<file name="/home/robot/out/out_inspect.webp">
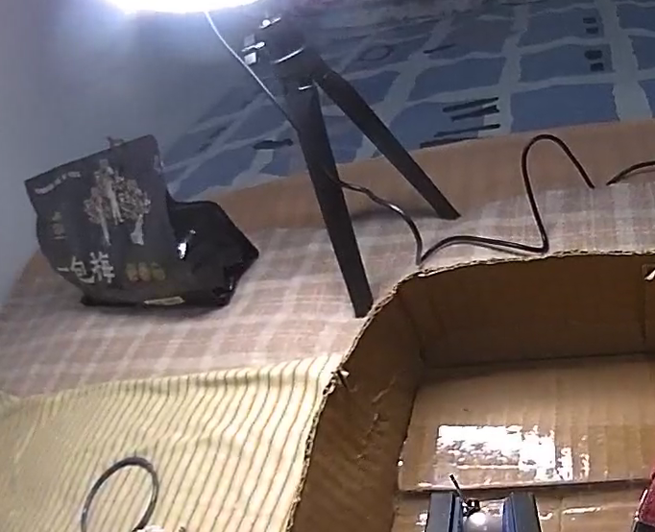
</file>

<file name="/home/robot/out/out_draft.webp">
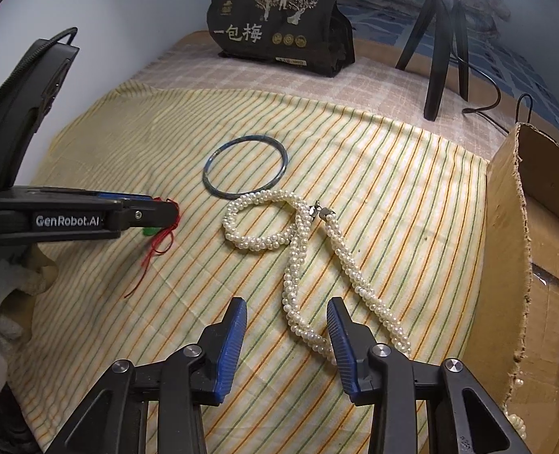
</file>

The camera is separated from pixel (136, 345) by 13.3cm.
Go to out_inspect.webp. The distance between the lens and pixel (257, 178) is 68.4cm.
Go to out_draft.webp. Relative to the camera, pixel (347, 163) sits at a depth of 18.2cm.
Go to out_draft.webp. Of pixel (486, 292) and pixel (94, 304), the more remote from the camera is pixel (94, 304).
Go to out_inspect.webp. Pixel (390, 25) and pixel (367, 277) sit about 80.5cm from each other.
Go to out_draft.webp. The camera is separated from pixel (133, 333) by 13.7cm.
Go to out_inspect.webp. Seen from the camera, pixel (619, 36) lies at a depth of 69.4cm.
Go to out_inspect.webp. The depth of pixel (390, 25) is 107.4cm.
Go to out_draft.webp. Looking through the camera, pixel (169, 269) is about 15.7cm away.
